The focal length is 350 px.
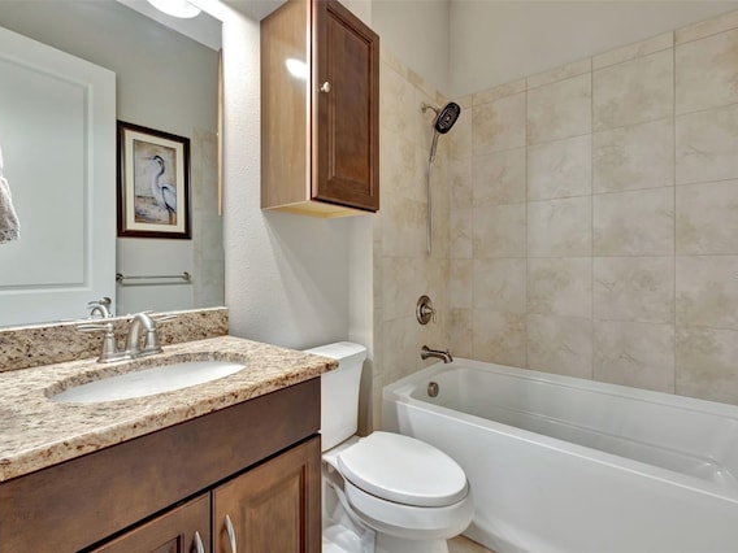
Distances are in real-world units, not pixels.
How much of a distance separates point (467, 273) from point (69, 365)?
6.47 ft

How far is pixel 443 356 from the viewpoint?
1.94 meters

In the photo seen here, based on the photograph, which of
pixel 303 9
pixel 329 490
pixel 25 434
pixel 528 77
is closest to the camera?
pixel 25 434

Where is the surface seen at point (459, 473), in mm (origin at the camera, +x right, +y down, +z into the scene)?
(302, 659, 1187)

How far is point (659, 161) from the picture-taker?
169cm

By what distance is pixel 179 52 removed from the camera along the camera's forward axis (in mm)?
1159

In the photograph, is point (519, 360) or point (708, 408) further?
point (519, 360)

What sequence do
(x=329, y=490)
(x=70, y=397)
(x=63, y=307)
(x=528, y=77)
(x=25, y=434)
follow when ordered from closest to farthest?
(x=25, y=434), (x=70, y=397), (x=63, y=307), (x=329, y=490), (x=528, y=77)

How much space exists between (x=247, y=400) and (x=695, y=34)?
7.70ft

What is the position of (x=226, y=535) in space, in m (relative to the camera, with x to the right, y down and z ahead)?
(-0.28, 0.51, 0.68)

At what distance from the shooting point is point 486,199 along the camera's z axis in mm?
2185

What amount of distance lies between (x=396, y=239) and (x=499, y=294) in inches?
31.0

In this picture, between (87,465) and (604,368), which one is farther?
(604,368)

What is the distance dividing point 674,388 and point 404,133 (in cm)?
179

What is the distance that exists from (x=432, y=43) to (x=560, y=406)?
2189 mm

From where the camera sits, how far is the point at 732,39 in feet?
5.04

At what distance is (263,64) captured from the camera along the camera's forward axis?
1311 mm

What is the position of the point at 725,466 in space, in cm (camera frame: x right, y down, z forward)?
(144, 77, 145)

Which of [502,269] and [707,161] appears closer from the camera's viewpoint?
[707,161]

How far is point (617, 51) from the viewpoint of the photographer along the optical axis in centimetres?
178

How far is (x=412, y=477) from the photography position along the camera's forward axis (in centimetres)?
116

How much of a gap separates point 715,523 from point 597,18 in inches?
86.4

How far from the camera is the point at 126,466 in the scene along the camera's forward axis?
0.55m
